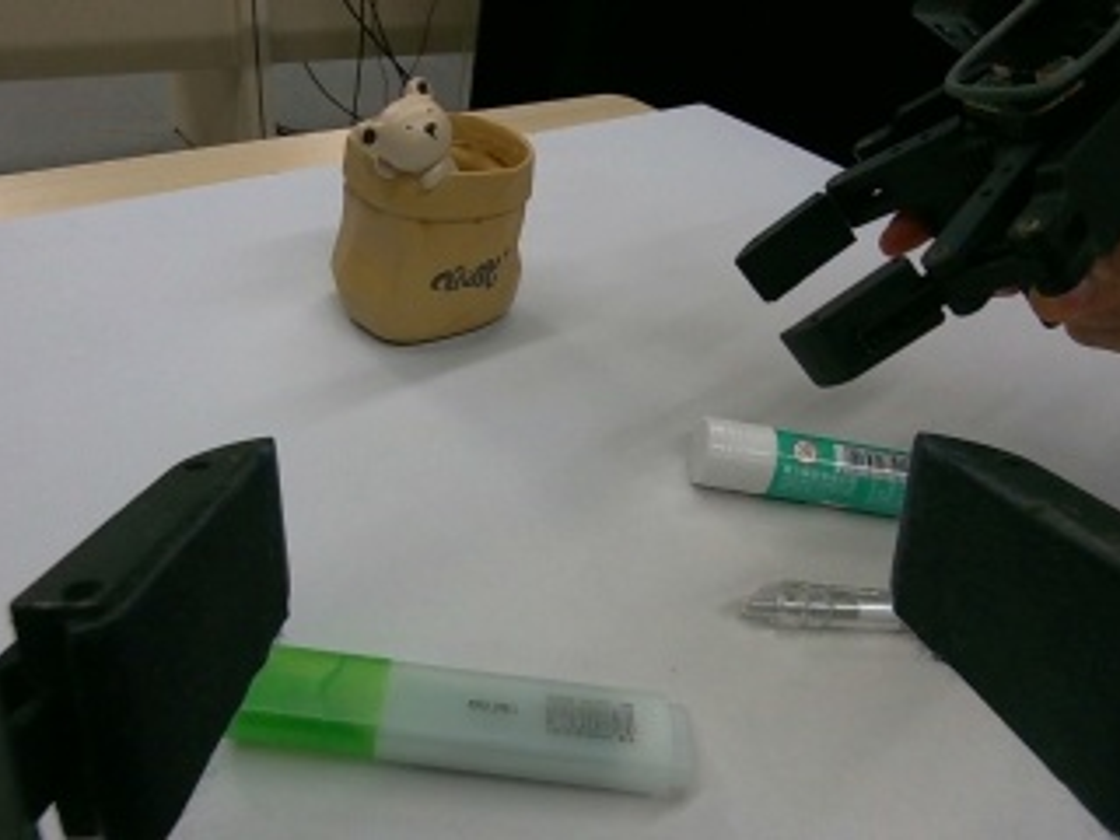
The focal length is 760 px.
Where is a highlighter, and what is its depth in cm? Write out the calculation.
Position in the image: (365, 708)
Edge pixels: (459, 767), (471, 674)
Size in the image = √((471 − 459)² + (767 − 674)²) = 94 px
Physical size ≈ 2.3 cm
Depth = focal length × physical size ÷ size in the image = 760 × 2.3 ÷ 94 = 18.6 cm
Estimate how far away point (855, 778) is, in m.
0.209
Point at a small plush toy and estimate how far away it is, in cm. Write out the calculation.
Position in the image: (404, 134)
Edge pixels: (376, 169), (447, 112)
Size in the image = √((447 − 376)² + (169 − 112)²) = 91 px
Physical size ≈ 3.3 cm
Depth = focal length × physical size ÷ size in the image = 760 × 3.3 ÷ 91 = 27.6 cm
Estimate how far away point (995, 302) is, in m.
0.452
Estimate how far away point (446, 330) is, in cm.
33.2
